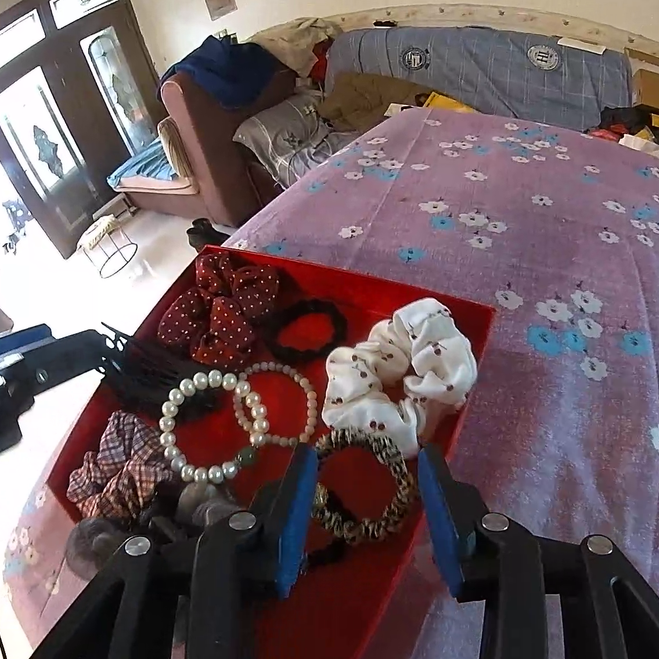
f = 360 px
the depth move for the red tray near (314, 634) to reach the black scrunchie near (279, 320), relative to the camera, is farther
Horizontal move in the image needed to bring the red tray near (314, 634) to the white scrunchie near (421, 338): right.
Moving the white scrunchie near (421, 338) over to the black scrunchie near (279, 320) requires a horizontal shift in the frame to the left.
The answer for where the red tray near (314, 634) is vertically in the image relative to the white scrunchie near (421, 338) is down.
